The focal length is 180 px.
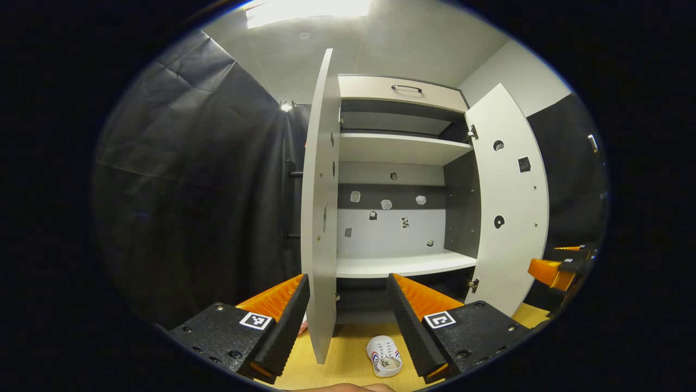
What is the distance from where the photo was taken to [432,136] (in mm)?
706

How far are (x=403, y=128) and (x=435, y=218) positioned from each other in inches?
18.30

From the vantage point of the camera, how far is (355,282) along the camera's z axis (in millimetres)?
652

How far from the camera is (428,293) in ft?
0.323

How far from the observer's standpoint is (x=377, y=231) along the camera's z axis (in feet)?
2.205

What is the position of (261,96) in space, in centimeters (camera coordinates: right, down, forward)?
(-51.1, -67.5, 76.3)

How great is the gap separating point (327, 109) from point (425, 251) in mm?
689

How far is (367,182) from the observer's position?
0.690 metres

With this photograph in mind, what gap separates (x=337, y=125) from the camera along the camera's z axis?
0.424 meters

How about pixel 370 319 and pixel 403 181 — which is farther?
pixel 403 181

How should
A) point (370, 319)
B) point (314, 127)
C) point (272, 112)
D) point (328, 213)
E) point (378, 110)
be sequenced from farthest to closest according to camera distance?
point (272, 112) → point (378, 110) → point (370, 319) → point (328, 213) → point (314, 127)

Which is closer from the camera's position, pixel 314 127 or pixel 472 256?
pixel 314 127

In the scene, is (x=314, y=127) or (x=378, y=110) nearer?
(x=314, y=127)

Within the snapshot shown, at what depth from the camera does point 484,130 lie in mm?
377

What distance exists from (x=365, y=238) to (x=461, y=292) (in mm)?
460

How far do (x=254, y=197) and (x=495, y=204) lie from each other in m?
0.958

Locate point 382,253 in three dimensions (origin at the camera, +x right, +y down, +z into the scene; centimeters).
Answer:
(13.9, 25.8, 65.7)

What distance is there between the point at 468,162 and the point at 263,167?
3.106 feet

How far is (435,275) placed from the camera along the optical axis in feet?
2.083

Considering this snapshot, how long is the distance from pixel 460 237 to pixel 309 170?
60.8 cm

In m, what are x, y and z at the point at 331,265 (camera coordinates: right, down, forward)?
(-0.033, 0.156, 0.321)

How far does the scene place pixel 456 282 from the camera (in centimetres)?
48.9

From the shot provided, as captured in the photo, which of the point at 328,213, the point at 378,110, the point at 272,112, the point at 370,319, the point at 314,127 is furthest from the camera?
the point at 272,112
